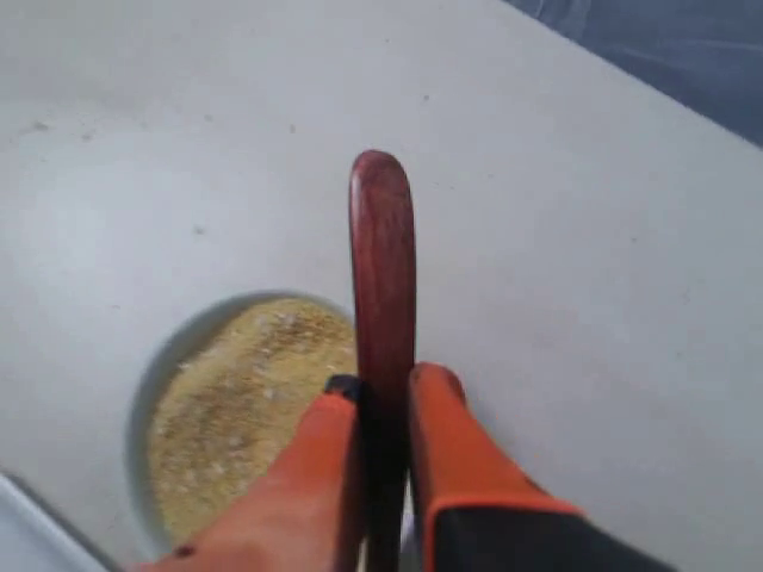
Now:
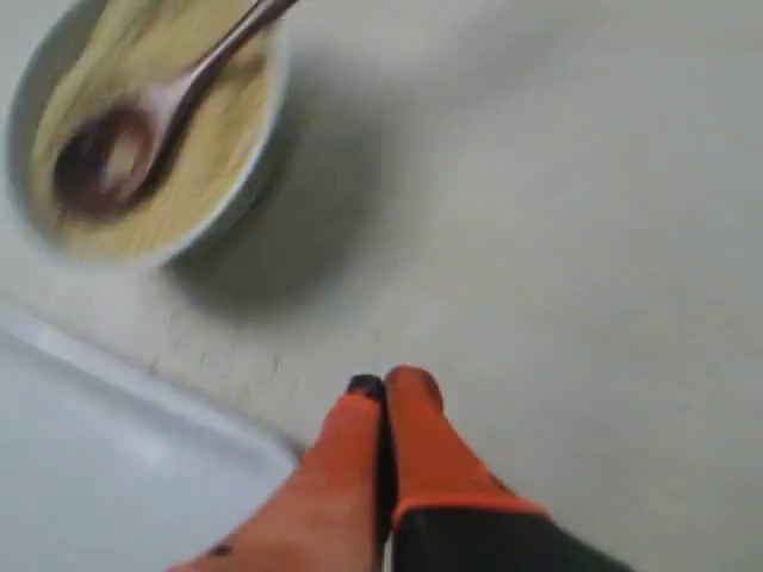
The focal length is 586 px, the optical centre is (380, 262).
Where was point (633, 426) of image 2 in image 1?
out of view
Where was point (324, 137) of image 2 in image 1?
hidden
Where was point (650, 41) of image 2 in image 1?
[750, 484]
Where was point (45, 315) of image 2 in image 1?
[84, 537]
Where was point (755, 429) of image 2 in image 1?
out of view
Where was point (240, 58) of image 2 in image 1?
hidden
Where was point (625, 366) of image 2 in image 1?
out of view
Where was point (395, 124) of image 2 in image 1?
hidden
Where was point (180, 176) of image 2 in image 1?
hidden
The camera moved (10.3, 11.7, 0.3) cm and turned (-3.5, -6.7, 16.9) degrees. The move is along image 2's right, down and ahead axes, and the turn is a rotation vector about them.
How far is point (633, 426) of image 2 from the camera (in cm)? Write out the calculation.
Same point in image 1: out of view, so can't triangulate
Depth: about 21.7 cm
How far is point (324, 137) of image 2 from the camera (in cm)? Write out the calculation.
Same point in image 1: hidden, so can't triangulate
Depth: about 27.6 cm
